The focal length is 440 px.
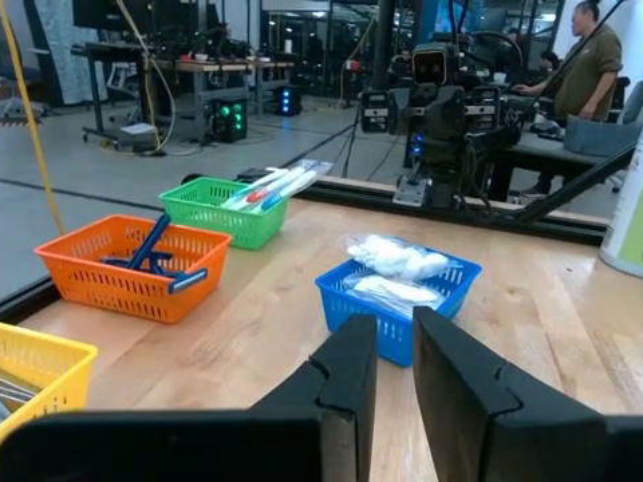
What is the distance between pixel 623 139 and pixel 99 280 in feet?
3.733

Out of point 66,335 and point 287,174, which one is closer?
point 66,335

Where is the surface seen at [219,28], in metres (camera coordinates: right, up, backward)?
(-1.073, 2.235, -4.653)

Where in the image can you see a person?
[586,60]

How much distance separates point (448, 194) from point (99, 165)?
3780mm

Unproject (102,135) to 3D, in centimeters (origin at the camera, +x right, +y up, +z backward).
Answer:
(-221.1, 106.4, -454.4)

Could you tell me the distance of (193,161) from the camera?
4.131m

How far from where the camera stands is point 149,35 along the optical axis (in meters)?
4.304

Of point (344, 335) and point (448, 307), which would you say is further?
point (448, 307)

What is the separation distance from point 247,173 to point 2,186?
3182mm

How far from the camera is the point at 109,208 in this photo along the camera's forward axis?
9.745 feet

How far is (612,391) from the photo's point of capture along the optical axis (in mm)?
360

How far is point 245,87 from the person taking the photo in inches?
197.49

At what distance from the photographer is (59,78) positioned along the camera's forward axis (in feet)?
16.601

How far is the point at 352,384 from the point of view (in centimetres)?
6.6

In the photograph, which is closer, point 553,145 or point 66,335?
point 66,335

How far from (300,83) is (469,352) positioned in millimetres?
5773

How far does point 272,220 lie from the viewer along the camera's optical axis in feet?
1.953
